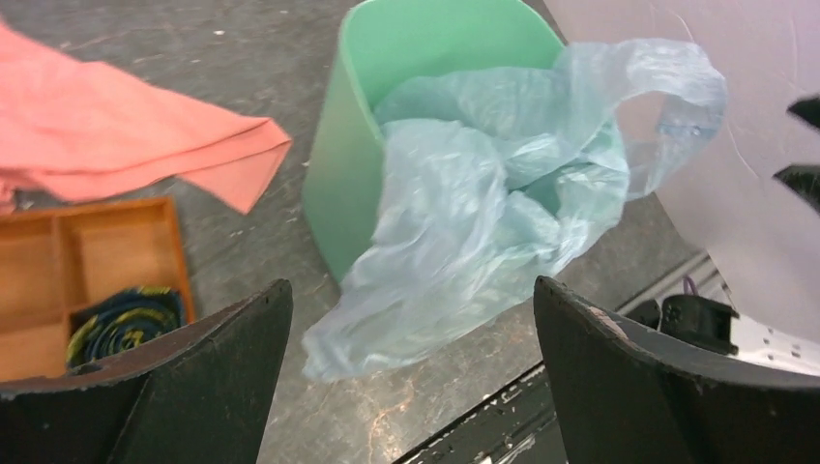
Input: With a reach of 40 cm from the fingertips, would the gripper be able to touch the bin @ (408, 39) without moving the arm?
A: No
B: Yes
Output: B
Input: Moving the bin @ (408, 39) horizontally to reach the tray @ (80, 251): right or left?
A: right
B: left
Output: B
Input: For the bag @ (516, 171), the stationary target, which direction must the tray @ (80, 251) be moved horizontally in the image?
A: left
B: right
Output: B
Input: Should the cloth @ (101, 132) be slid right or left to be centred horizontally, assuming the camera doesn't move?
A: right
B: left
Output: A
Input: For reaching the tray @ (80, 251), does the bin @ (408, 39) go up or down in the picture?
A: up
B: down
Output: B
